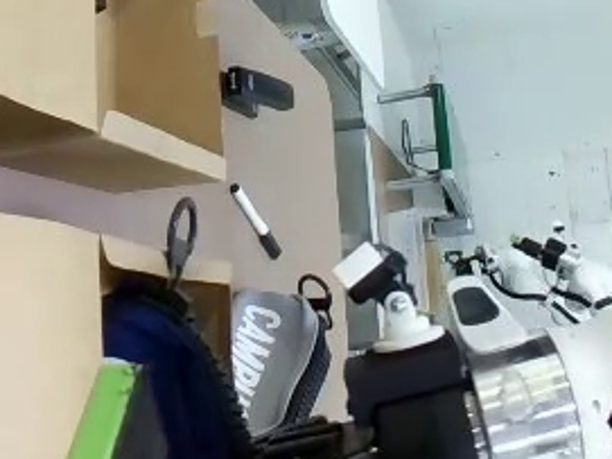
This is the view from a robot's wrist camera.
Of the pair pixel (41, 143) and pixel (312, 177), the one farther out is pixel (312, 177).
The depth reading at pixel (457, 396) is 42 cm.
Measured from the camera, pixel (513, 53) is 370 cm away.
